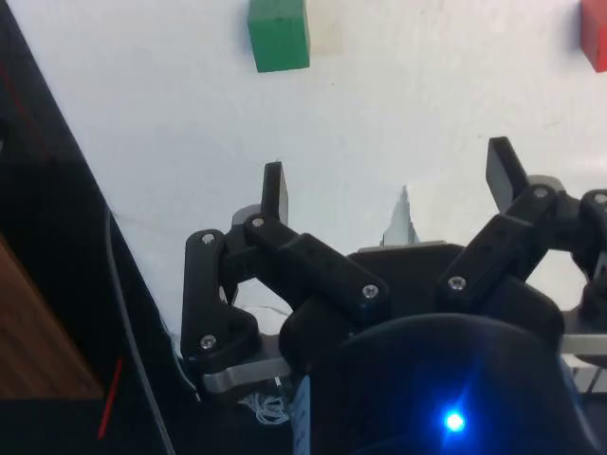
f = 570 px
The green block at (279, 35) appears at a camera distance of 0.50 m.
Seen from the camera, of the spot at (399, 61) and the spot at (105, 397) the further one is the spot at (105, 397).
The green block at (279, 35) and the spot at (148, 311) sit about 1.24 m from each other.
Measured point to point, the spot at (399, 61) and the spot at (230, 178) are 0.24 m apart.
Going straight from the spot at (105, 397) to the spot at (96, 348) covers 0.23 m.
